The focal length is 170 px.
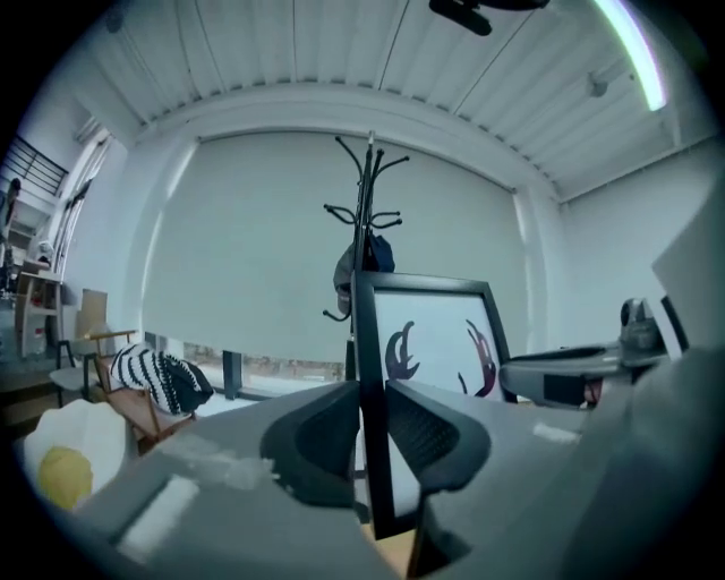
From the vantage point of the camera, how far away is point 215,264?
0.92 meters

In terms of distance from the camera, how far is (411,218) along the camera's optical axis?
116.9cm

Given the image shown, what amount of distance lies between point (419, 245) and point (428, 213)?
29.6 cm

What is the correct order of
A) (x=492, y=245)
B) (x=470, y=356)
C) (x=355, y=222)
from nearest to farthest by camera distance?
(x=470, y=356) < (x=355, y=222) < (x=492, y=245)

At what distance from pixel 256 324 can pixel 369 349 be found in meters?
1.07

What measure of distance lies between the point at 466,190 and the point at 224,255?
2036mm

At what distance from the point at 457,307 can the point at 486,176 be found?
213.1 centimetres

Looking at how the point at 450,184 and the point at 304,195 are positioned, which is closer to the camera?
the point at 304,195

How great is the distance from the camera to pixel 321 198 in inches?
42.49

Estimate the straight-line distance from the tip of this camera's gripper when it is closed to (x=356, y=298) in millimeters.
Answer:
54

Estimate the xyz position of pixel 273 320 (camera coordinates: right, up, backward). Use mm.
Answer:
(-553, -162, -959)

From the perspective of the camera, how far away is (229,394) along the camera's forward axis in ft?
2.89

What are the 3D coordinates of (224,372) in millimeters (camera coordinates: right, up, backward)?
(-941, -531, -899)

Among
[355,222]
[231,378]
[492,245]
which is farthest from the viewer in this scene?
[492,245]

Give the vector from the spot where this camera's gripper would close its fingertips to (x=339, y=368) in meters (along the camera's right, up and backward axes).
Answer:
(-0.185, -0.472, -1.015)

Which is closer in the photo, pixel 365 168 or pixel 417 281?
pixel 417 281

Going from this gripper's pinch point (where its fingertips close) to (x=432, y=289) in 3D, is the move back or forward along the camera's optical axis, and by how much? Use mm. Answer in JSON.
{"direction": "forward", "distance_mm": 31}

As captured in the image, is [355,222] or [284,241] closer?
[355,222]

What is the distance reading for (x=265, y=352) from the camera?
928mm

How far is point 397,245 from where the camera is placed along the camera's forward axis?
44.33 inches

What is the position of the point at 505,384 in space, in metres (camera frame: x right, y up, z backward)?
(0.135, -0.088, -0.124)

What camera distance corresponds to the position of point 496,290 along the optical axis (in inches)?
49.46

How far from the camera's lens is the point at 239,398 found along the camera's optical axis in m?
0.92

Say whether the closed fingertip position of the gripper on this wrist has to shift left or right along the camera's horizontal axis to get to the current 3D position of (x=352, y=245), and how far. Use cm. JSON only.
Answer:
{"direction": "left", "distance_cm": 5.0}

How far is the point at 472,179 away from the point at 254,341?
7.599 ft

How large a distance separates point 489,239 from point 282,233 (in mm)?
1688

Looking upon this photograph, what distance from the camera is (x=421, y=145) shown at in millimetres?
1213
